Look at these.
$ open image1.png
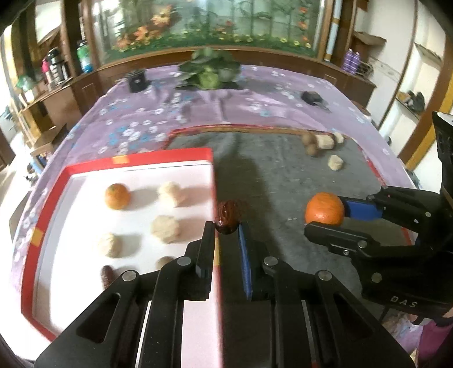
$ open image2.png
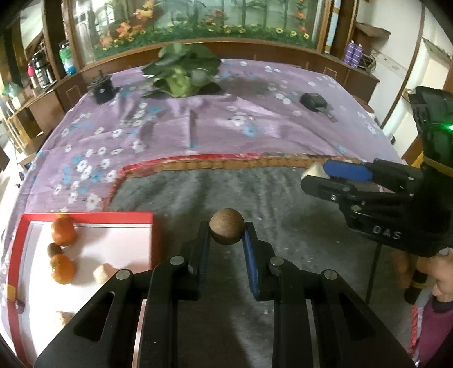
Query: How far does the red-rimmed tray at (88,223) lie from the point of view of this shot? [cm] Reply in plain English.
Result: 15.8 cm or so.
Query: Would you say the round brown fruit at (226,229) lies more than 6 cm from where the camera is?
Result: yes
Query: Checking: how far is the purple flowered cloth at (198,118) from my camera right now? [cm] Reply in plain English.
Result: 28.6 cm or so.
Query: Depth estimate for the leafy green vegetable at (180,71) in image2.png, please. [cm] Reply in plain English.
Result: It's about 28.1 cm away.
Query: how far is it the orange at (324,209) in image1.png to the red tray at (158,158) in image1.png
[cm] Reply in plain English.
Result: Somewhere around 20.8 cm.
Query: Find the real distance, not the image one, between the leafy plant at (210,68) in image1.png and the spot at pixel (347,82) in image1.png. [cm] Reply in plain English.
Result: Around 138.4 cm, point to point.
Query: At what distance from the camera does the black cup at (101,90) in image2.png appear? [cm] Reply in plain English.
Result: Looks like 31.9 cm.
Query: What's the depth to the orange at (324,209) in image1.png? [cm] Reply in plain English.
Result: Around 12.1 cm.
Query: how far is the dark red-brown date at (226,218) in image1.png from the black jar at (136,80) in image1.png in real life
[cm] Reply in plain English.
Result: It comes to 51.2 cm.
